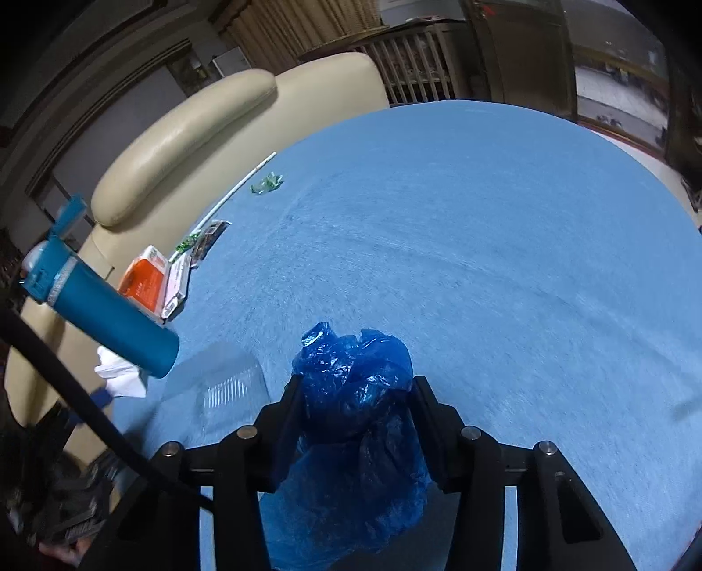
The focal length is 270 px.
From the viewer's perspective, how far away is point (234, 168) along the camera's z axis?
49.9 centimetres

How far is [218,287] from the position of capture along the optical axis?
0.292m

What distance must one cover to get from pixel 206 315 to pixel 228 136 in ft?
1.450

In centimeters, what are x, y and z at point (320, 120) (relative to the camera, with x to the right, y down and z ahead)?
(-9.0, -48.7, 56.7)

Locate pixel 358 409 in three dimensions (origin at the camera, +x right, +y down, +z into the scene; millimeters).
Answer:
(1, 37, 95)

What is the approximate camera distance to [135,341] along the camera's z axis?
210 mm

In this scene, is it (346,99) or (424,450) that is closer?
(424,450)

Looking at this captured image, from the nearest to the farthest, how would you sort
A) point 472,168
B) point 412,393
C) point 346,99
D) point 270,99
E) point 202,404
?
point 412,393 < point 202,404 < point 472,168 < point 270,99 < point 346,99

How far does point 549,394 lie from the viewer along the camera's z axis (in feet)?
0.388

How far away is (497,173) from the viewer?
232 millimetres

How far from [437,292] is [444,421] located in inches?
4.55

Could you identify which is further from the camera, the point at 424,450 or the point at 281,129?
the point at 281,129

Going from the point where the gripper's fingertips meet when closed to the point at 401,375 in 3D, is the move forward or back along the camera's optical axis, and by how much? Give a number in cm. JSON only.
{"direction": "back", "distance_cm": 2.2}

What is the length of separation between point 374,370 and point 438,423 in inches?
1.33

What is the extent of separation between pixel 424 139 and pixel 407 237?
213mm

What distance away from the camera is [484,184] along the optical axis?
0.228 m

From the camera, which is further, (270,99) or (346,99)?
(346,99)

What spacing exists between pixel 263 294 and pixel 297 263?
0.147 ft

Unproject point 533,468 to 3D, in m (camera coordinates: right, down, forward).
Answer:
(0.053, 0.048, 0.057)

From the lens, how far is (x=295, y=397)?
95mm

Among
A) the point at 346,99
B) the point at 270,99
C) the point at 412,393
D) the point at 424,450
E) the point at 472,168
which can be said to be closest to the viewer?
the point at 424,450

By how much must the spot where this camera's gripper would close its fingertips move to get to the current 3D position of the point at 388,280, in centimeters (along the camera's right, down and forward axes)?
(2.4, -5.9, 7.5)

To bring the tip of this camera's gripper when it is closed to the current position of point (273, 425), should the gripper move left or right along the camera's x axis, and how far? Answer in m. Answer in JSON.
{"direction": "left", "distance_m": 0.028}

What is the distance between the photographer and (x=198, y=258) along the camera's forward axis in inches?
13.85

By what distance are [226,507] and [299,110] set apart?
0.725 metres

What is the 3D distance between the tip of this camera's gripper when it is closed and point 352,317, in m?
0.075

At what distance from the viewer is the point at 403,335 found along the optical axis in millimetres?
174
